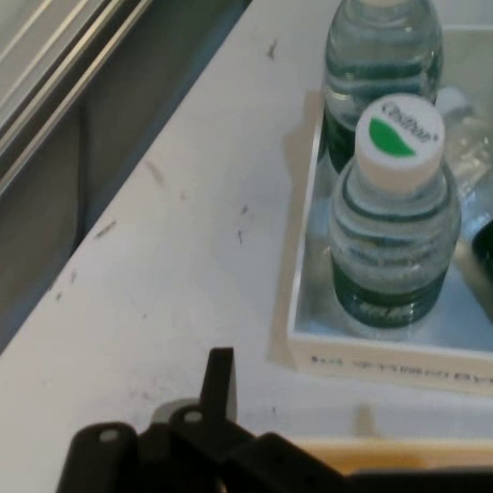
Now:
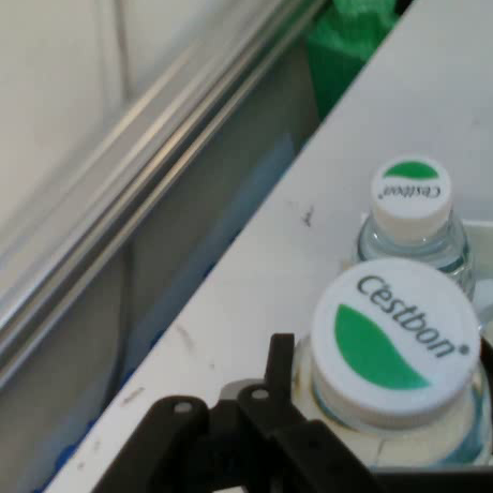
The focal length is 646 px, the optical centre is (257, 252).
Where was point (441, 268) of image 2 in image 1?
[410, 43]
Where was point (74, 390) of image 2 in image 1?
[40, 261]
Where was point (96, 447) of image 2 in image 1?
[74, 277]
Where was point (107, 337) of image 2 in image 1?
[69, 208]
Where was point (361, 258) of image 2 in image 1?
[332, 45]
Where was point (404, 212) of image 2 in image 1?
out of view
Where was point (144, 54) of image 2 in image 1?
out of view
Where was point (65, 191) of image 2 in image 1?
[16, 39]
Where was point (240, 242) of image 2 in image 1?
[203, 79]
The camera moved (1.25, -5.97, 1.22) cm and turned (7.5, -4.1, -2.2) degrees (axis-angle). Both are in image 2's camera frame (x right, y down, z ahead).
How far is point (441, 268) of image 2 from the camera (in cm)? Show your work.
Match in image 1: (410, 43)
Lens distortion: small
Without the rotation = (410, 43) rotated by (-7.5, 4.1, 2.2) degrees = (460, 137)
Shift in y = 137 − 268 = -131 px
Pixels from centre = 137 − 252 = -115 px
Depth = (focal length × move down − pixels from centre × move ahead) / shift = (646 × (-5.97) − (-115) × 1.22) / (-131) = (-3856.62 − (-140.3)) / (-131) = -3716.32 / (-131) = 28.4 cm
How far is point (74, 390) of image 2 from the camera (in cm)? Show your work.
Match in image 1: (40, 261)
Lens distortion: small
Without the rotation = (40, 261) rotated by (-7.5, 4.1, 2.2) degrees = (87, 338)
Shift in y = 338 − 390 = -52 px
Pixels from centre = 338 − 252 = 86 px
Depth = (focal length × move down − pixels from centre × move ahead) / shift = (646 × (-5.97) − 86 × 1.22) / (-52) = (-3856.62 − 104.92) / (-52) = -3961.54 / (-52) = 76.2 cm
